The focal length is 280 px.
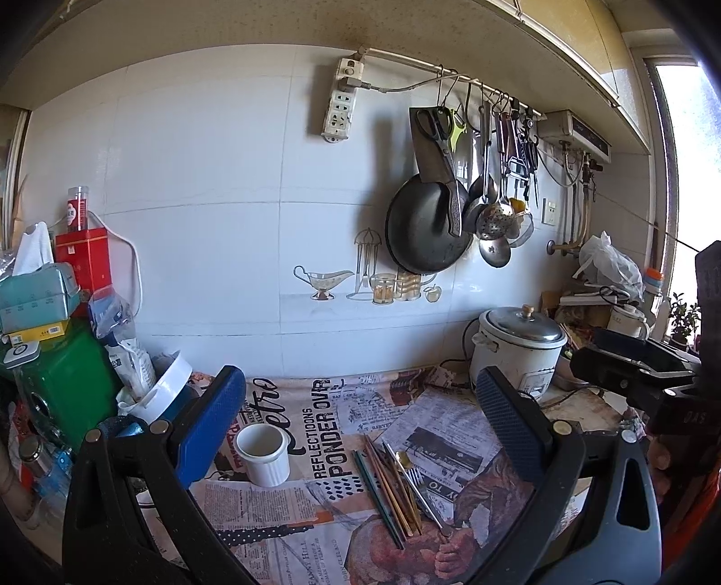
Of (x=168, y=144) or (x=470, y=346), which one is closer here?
(x=168, y=144)

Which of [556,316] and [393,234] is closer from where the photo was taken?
[393,234]

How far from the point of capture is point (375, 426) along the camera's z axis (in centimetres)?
56.7

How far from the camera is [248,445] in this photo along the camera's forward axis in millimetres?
392

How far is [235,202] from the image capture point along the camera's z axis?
1.654ft

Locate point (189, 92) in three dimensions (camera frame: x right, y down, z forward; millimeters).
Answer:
(-369, -426, 396)

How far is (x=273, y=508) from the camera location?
33.3 cm

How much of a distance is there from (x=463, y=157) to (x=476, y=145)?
0.186 feet

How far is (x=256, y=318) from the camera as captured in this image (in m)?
0.584

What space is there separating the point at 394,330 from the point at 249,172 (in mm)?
502

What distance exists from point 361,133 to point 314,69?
0.626 ft

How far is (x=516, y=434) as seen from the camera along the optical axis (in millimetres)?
73

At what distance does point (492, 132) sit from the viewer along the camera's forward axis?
538 mm

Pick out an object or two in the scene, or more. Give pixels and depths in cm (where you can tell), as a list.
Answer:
- newspaper-print cloth [288,508]: 33.8 cm
- white ribbed cup [264,455]
- spoon [403,458]: 46.2 cm

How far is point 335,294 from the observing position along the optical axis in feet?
2.040

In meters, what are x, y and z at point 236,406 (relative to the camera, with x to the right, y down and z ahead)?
(-0.051, 0.048, 0.098)

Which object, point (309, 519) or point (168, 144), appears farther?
point (168, 144)

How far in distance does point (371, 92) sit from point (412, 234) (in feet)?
1.135
